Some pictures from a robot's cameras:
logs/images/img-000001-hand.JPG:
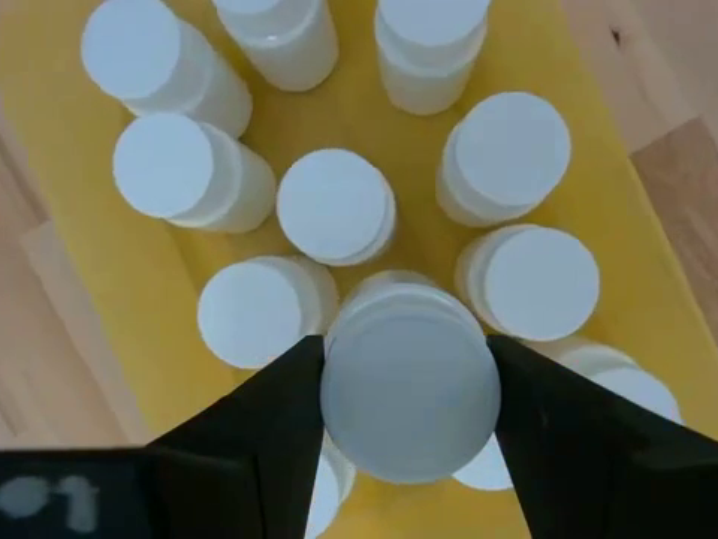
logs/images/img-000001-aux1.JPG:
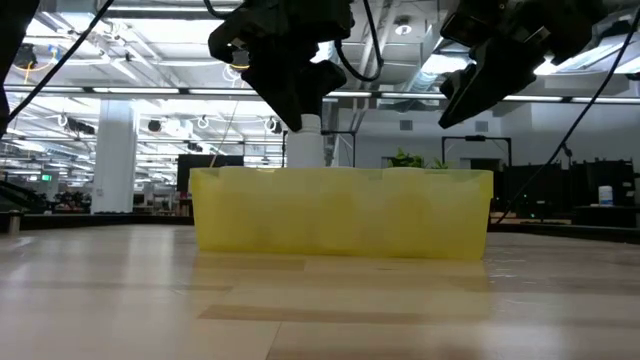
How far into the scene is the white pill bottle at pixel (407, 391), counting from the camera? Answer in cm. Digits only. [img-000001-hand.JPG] 9.3
